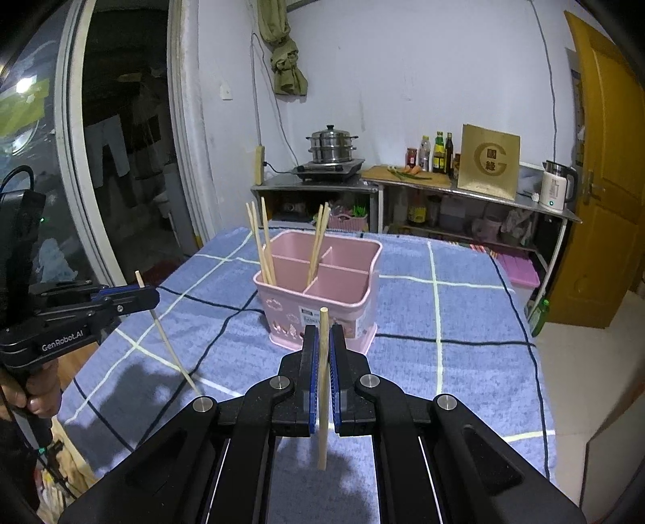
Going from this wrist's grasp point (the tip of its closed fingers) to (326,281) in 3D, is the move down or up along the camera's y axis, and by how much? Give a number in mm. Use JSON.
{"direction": "up", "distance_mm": 23}

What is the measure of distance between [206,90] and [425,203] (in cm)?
137.4

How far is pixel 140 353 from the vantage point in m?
0.333

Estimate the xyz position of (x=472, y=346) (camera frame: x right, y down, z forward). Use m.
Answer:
(0.223, 0.112, 0.303)

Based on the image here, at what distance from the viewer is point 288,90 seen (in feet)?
4.426

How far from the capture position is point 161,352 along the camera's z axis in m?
0.338

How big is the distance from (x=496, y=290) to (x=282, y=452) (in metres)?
0.457

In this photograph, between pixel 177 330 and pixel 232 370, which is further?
pixel 177 330

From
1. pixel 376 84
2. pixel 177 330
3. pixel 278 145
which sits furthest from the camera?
pixel 278 145

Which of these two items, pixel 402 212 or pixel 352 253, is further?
pixel 402 212

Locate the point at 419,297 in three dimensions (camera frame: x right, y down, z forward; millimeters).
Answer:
(175, 47, 414)

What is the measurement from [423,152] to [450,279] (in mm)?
1168

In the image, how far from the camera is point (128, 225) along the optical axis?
8.748ft

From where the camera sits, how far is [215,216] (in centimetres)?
123.2

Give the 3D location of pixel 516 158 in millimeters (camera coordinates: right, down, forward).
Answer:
(858, -492, 749)

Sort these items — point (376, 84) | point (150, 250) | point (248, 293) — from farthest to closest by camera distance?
point (150, 250) > point (376, 84) > point (248, 293)

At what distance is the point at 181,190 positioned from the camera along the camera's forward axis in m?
1.581

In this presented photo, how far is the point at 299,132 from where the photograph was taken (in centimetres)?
157.5

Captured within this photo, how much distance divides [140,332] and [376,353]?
429 mm

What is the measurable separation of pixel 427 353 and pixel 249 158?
1.368 meters

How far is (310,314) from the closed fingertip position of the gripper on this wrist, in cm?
16.0

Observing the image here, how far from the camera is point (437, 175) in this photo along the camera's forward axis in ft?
3.764

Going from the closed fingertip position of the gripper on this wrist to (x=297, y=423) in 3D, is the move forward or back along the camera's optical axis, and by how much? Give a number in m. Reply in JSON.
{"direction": "back", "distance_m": 0.066}

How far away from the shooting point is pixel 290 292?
0.927ft

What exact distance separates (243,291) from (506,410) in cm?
48.3

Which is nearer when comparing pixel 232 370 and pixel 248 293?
pixel 232 370

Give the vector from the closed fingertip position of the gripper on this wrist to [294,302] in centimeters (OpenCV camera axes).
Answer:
(-3.2, 0.0, 15.9)
